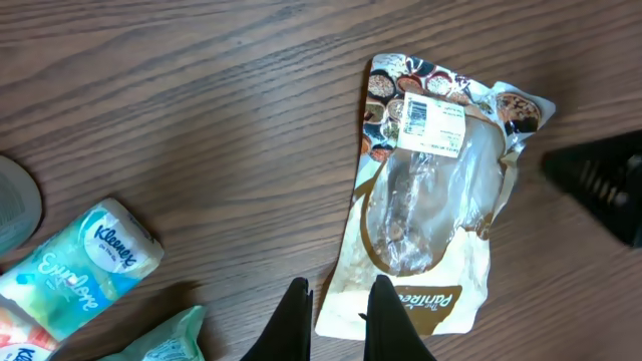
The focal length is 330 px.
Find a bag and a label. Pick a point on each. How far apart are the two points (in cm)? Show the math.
Bag: pixel (431, 201), depth ~ 26.2 cm
Label: pixel (431, 122), depth ~ 24.6 cm
Difference in the image plane ~ 6.0 cm
Depth difference = 26.2 - 24.6 = 1.6 cm
Distance = sqrt(difference in the image plane**2 + depth difference**2) = sqrt(6.0**2 + 1.6**2) = 6.2 cm
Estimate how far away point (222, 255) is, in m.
0.240
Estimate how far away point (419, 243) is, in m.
0.267
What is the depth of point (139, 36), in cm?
20.2
